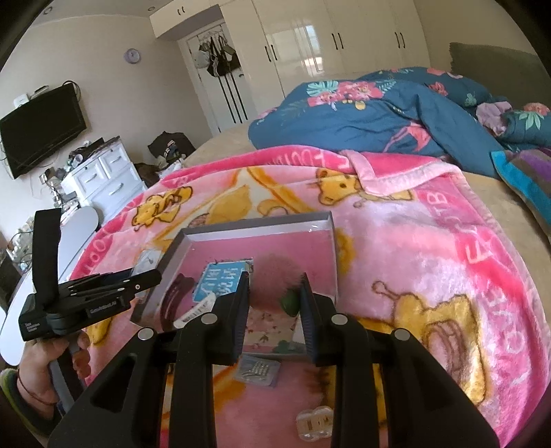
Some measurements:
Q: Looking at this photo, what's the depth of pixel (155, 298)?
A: 314 millimeters
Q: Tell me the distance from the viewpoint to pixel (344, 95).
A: 453 millimeters
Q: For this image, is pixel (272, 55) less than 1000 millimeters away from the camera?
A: nope
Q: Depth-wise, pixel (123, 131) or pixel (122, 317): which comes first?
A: pixel (122, 317)
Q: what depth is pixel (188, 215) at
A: 530 millimeters
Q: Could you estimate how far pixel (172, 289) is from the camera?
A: 296 millimeters
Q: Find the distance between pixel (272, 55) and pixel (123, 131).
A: 1833 millimeters
